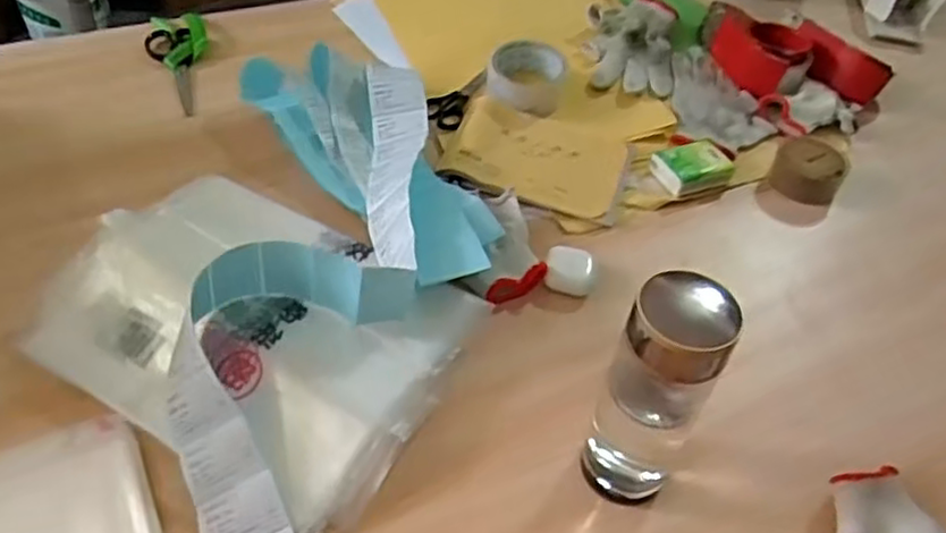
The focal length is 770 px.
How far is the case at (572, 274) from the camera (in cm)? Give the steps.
Edges: (569, 246), (569, 295)
True span across the view ≈ 4.5 cm
Span in the image = 295 - 246 = 49 px
Depth = focal length × true span / span in the image = 770 × 4.5 / 49 = 70.7 cm
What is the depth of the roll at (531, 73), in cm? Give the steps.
Edges: (486, 75), (566, 75)
True span across the view ≈ 9.1 cm
Span in the image = 566 - 486 = 80 px
Depth = focal length × true span / span in the image = 770 × 9.1 / 80 = 87.6 cm
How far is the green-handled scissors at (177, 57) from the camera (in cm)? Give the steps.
Edges: (205, 21), (184, 114)
True span across the view ≈ 10.9 cm
Span in the image = √((205 - 184)² + (114 - 21)²) = 95 px
Depth = focal length × true span / span in the image = 770 × 10.9 / 95 = 88.3 cm
